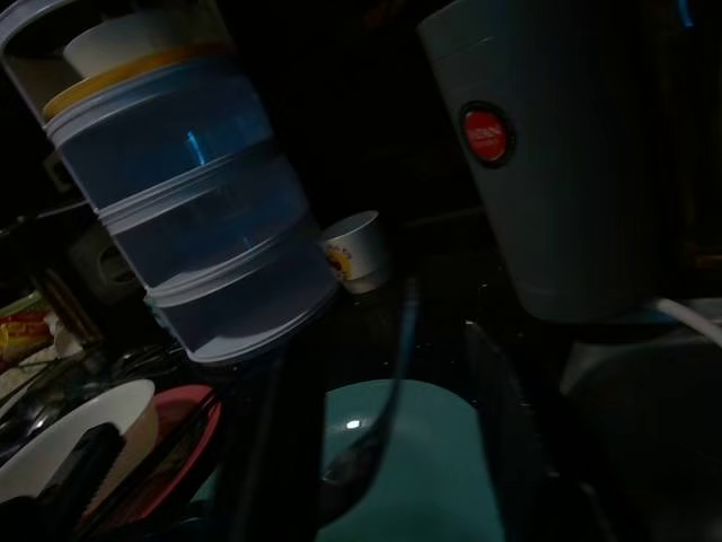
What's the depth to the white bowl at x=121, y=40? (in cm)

42.1 centimetres

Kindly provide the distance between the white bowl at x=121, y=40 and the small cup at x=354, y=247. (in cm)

30.7 centimetres

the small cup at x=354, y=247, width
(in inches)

2.7 inches

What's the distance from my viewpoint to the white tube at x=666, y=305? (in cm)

32.5 centimetres

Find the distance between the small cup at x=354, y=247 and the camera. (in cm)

53.5 centimetres

